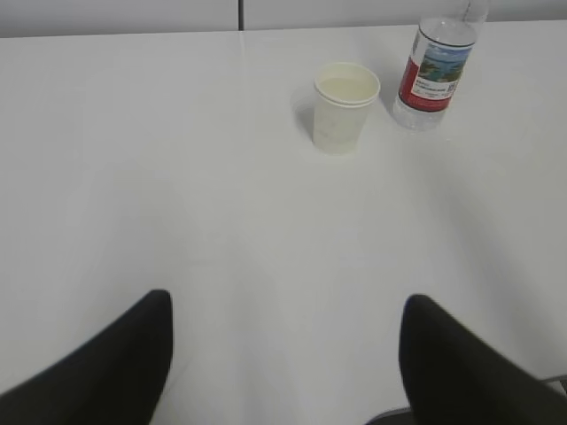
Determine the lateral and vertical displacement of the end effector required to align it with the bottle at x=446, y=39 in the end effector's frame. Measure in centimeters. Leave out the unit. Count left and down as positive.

(-16.3, -6.3)

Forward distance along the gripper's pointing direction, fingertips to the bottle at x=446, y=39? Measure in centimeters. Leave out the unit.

38.2

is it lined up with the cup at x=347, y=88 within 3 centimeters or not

No

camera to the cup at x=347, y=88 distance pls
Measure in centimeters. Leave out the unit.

47.5

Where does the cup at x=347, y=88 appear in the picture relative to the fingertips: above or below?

Above

